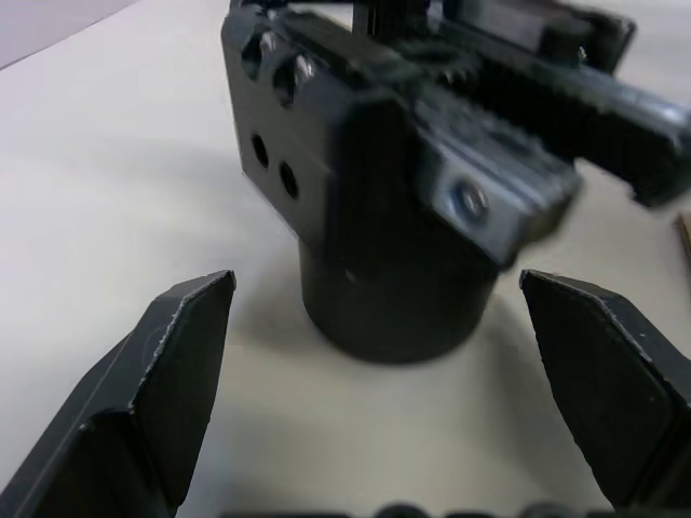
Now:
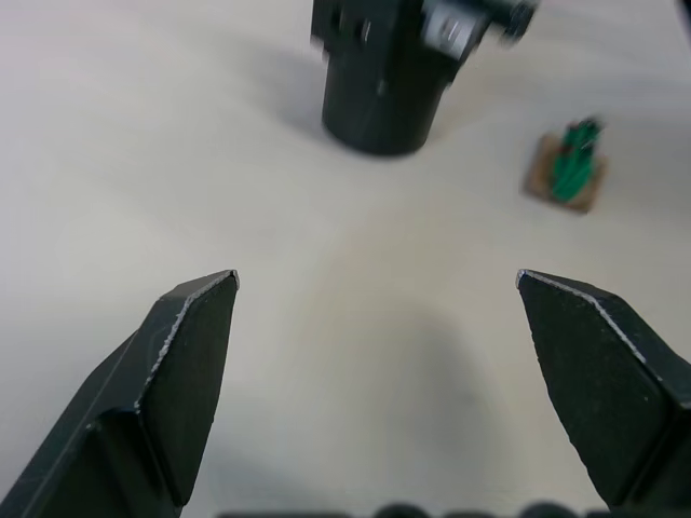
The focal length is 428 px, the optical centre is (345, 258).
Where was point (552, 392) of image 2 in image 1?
on the gripper
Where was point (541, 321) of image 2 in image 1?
on the gripper
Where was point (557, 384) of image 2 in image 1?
on the gripper
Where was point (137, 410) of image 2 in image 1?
on the gripper
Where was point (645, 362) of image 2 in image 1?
on the gripper
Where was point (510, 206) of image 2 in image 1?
out of view
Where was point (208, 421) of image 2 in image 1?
on the gripper
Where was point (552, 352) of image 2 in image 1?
on the gripper
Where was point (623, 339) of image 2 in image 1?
on the gripper
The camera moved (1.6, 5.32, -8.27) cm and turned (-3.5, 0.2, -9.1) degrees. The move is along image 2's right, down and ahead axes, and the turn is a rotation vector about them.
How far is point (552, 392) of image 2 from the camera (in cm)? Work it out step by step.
Same point in image 1: it moves with the camera, so can't triangulate
Depth by eye ~ 8.7 cm
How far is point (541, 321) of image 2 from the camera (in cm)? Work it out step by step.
Same point in image 1: it moves with the camera, so can't triangulate
Depth by eye ~ 9.2 cm
